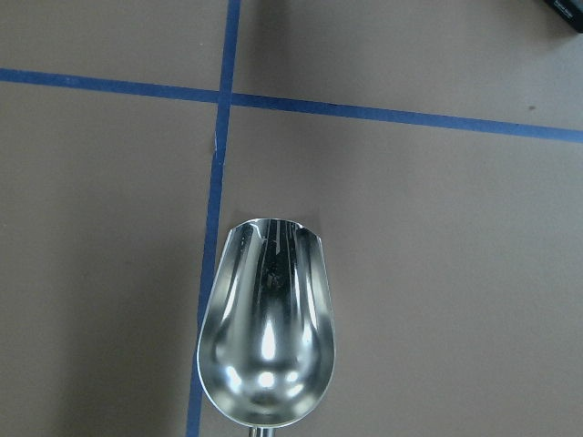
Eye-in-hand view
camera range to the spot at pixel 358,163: 34.5 cm
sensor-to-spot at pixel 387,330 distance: 34.2 cm
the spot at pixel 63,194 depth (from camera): 32.8 cm
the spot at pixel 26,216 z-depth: 32.6 cm
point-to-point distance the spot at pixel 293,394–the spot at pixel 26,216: 24.6 cm
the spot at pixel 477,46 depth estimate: 35.5 cm
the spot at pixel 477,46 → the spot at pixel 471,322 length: 23.1 cm
